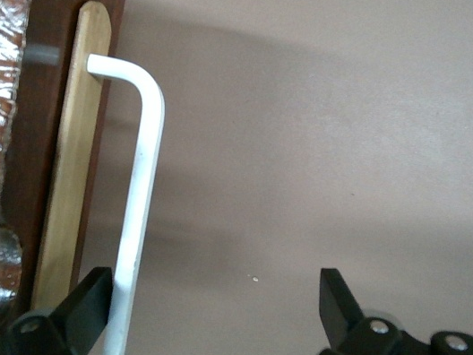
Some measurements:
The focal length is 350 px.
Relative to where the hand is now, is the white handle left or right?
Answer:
left
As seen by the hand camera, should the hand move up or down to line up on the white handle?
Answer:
up
